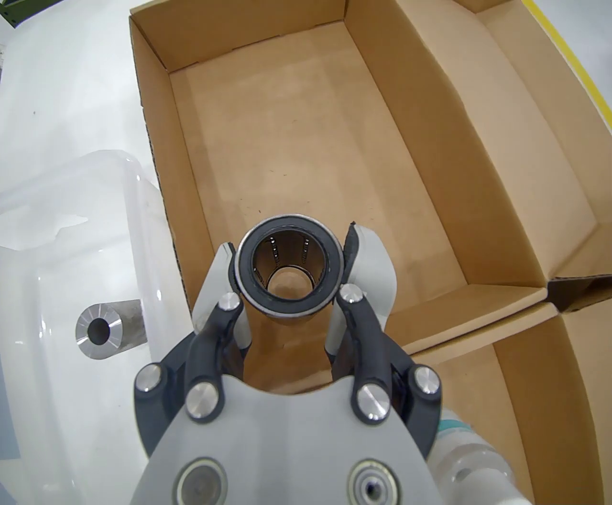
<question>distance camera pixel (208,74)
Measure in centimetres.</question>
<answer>About 23.4 cm from the camera.</answer>
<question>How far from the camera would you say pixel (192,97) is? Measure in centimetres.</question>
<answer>It's about 23.1 cm away.</answer>
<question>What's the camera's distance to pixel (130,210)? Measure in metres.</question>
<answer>The depth is 0.114 m.</answer>
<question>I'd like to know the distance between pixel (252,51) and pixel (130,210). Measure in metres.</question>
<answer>Roughly 0.227 m in a straight line.</answer>
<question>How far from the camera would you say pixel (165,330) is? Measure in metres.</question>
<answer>It's 0.105 m away.</answer>
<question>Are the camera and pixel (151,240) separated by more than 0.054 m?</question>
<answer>yes</answer>
